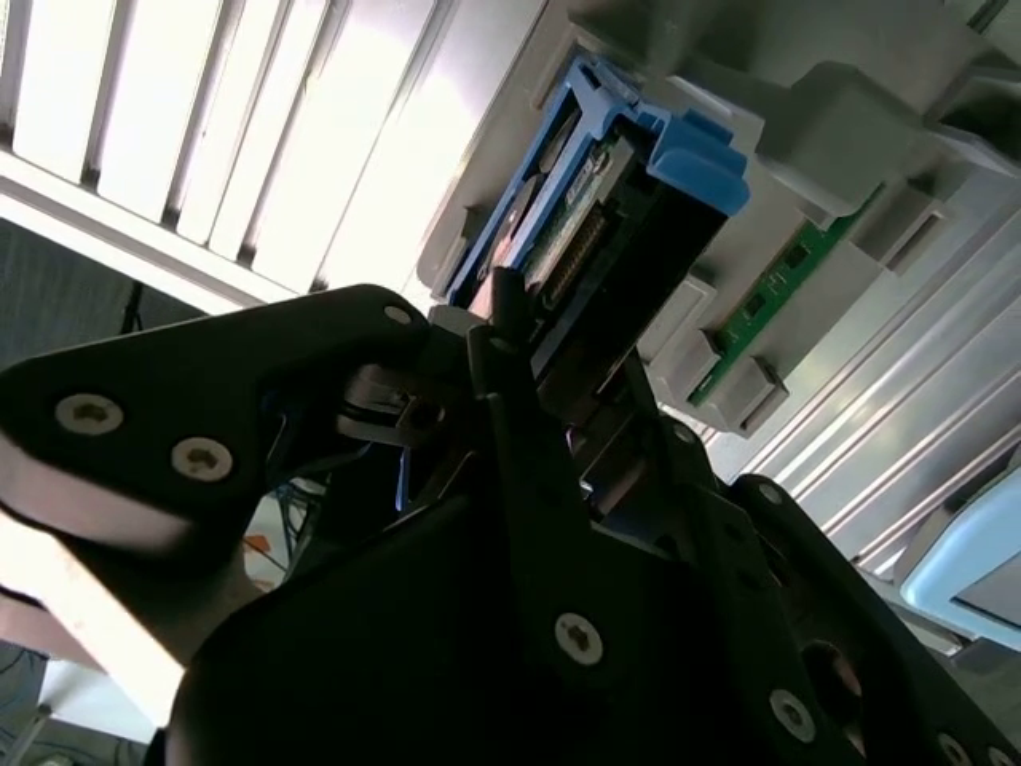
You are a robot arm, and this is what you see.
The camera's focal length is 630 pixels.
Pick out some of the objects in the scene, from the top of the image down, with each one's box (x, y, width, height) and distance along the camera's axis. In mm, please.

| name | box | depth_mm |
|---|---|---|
| light blue plastic object | [448, 54, 302, 251] | 109 |
| green memory module | [688, 187, 194, 218] | 292 |
| light blue plastic object | [901, 468, 120, 183] | 364 |

